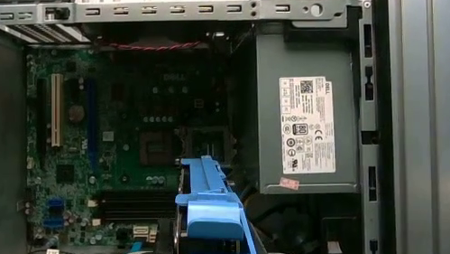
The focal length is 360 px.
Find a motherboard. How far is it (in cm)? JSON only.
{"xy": [114, 116], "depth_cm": 42.8}
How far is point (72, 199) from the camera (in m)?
0.43
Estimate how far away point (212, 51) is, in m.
0.42
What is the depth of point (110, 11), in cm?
27.7
